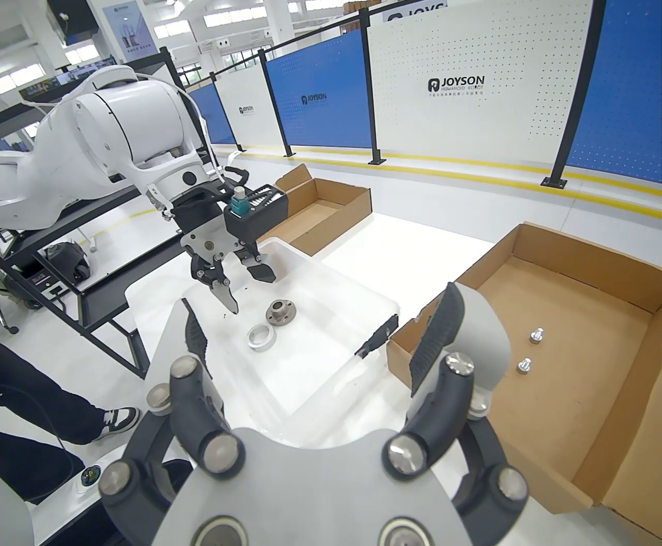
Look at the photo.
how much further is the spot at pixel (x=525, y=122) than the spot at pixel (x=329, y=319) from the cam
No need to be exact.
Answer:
Roughly 3 feet
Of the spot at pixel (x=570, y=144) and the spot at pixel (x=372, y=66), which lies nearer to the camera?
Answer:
The spot at pixel (x=570, y=144)
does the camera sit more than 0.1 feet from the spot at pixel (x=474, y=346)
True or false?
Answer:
True
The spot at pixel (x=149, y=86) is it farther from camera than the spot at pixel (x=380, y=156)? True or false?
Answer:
False
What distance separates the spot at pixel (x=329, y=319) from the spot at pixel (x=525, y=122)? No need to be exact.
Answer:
Roughly 7 feet
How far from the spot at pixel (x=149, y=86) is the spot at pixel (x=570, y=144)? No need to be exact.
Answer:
Roughly 7 feet
